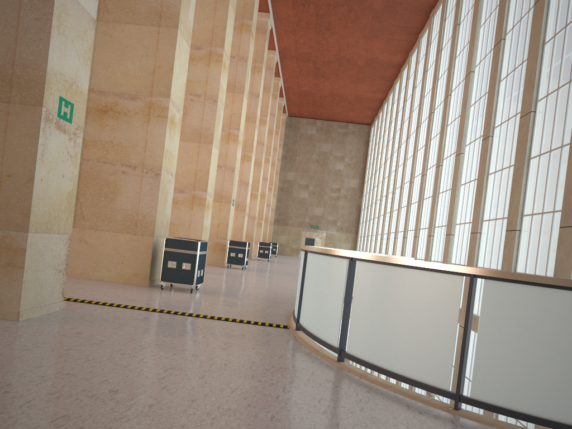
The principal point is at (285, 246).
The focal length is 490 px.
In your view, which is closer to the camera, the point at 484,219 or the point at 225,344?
the point at 225,344

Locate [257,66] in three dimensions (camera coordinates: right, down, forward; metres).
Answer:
(-2.00, -12.55, 34.32)

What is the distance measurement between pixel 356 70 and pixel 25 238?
3952 cm

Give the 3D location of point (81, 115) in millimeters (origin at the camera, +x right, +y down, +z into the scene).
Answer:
(-3876, -2481, 9360)

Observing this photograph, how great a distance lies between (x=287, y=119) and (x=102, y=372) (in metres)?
58.4

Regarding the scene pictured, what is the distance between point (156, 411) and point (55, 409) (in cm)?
92

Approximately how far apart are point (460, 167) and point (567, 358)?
17.0m

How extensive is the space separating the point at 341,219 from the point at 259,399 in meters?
56.6

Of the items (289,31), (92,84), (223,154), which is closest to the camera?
(92,84)

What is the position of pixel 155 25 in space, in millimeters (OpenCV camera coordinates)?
(-3867, -6566, 14653)

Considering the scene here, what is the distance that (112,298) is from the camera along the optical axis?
11.6 meters

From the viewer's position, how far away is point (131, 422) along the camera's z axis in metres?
4.54

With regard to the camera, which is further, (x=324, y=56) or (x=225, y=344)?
(x=324, y=56)

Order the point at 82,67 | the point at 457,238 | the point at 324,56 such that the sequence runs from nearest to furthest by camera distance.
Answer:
the point at 82,67 < the point at 457,238 < the point at 324,56

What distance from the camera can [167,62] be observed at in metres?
14.6

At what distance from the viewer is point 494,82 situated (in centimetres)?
1795

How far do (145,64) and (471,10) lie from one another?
1600cm

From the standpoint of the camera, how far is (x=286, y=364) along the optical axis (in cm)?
733

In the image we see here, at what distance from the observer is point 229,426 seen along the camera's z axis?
15.4 feet

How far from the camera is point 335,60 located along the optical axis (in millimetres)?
41265

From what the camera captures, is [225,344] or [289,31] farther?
[289,31]

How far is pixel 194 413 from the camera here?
16.2 ft

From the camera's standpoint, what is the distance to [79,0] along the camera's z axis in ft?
28.8
